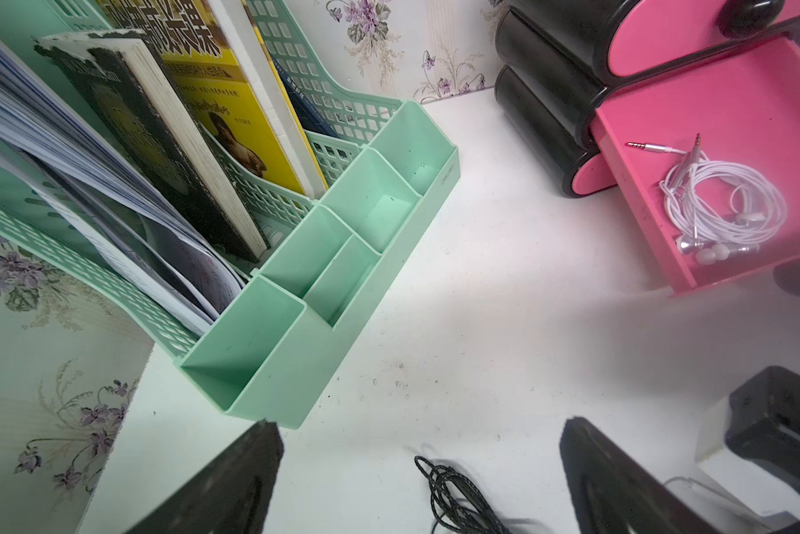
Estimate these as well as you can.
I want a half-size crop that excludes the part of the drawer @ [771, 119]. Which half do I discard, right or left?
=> right
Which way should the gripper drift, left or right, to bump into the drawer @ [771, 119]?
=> right
